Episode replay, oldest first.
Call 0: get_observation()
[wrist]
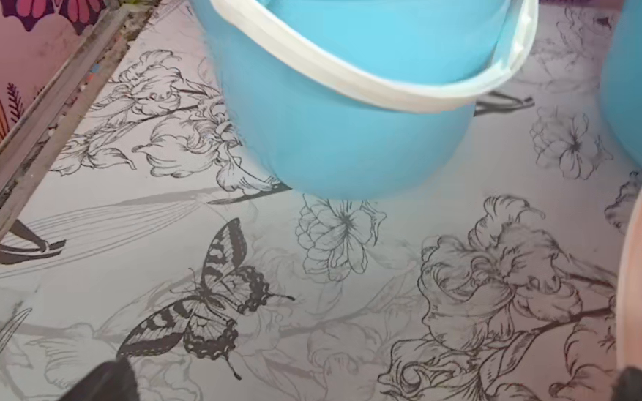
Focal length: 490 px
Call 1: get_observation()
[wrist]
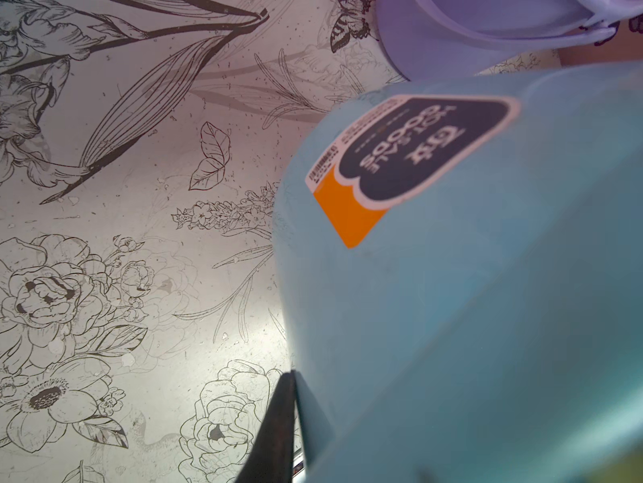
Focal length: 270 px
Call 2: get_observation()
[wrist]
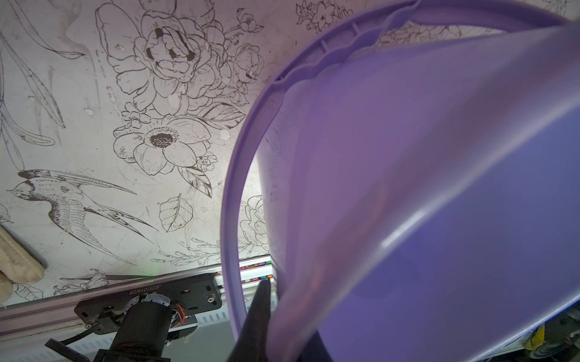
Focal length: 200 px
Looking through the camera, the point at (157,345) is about 11 inches away.
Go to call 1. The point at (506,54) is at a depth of 11 inches.
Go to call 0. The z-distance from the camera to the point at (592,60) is 15 inches.
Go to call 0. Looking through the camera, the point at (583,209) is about 12 inches away.
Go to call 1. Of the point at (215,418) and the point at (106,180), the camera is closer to the point at (106,180).
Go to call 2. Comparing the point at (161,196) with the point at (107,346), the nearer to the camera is the point at (161,196).
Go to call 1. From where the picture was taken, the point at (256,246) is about 11 inches away.
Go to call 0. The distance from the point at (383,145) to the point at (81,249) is 7 inches.
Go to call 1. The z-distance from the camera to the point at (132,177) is 10 inches.
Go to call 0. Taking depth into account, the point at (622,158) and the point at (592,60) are 4 inches apart.
